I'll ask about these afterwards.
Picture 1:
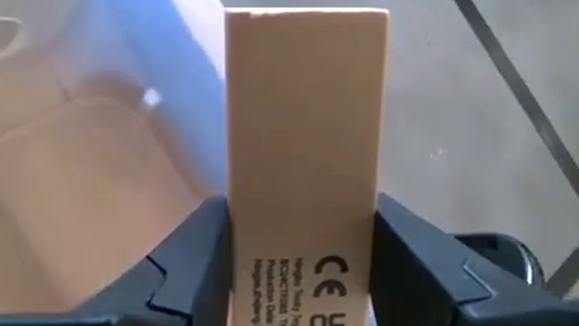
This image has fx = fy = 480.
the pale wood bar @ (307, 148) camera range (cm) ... 9
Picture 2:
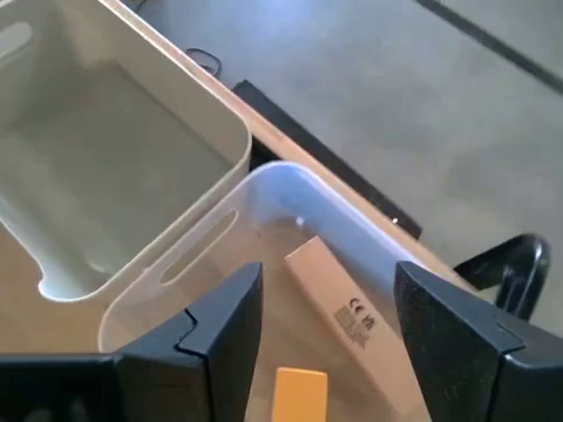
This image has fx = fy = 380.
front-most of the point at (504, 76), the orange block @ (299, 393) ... orange block @ (299, 393)
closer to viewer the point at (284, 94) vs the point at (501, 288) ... point at (501, 288)
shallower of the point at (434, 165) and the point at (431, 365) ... point at (431, 365)
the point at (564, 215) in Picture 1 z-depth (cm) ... 158
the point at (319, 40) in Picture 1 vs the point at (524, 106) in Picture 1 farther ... point at (524, 106) in Picture 1
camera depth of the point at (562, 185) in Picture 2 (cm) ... 126
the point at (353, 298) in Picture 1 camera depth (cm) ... 10
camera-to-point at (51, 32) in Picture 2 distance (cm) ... 28
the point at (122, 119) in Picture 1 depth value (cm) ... 18
